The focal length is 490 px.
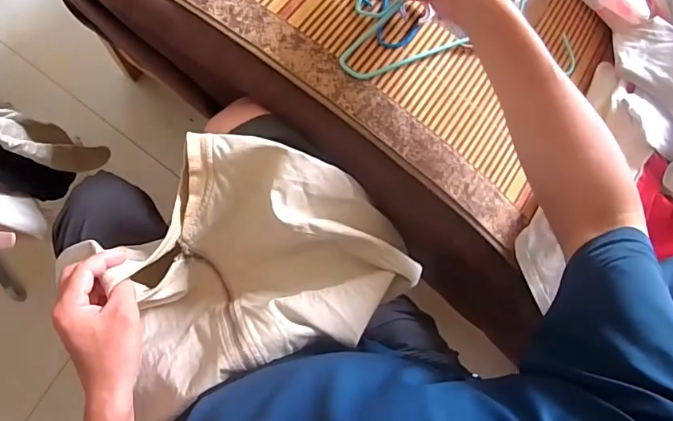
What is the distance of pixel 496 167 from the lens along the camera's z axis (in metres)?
0.519

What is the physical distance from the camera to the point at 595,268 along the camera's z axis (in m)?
0.330

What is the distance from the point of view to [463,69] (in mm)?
529

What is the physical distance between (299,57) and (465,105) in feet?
0.612

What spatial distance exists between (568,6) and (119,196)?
24.42 inches

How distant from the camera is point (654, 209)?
463 mm

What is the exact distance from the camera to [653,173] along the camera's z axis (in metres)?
0.483

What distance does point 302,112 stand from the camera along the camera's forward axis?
1.719 ft

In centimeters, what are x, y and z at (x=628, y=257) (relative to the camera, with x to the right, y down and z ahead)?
(21.6, 3.1, 31.3)

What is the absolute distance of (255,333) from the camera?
43.5cm

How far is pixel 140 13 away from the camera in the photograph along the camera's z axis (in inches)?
19.29

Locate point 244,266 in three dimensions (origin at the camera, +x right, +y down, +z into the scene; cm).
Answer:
(-9.8, 6.0, 51.9)

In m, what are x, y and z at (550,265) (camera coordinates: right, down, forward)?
(0.231, 0.054, 0.486)

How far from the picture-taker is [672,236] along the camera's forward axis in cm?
46.5
